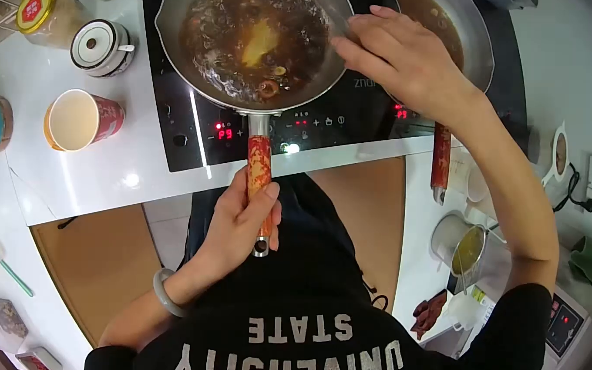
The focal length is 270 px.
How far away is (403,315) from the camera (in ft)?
2.209

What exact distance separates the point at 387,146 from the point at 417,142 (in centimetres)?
8.2

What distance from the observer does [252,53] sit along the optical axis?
0.330 m

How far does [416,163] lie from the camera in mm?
554

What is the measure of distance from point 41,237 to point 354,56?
713mm

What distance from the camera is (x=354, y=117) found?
39.5 cm

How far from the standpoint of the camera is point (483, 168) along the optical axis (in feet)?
0.762

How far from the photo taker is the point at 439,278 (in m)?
0.684

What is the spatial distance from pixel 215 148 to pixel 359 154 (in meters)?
0.287

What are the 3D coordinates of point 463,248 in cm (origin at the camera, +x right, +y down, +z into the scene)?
(44.9, 15.2, 58.3)

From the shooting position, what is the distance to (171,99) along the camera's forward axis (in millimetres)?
325

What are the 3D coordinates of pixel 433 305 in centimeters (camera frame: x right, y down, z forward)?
(45.4, 36.3, 70.3)

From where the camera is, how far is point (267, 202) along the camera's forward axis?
0.272 m

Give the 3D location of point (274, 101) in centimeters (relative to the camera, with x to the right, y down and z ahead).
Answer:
(-2.6, -11.1, 34.3)

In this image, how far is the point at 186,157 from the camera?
0.347m

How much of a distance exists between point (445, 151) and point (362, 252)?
0.564 metres

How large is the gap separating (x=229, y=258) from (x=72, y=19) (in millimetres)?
433
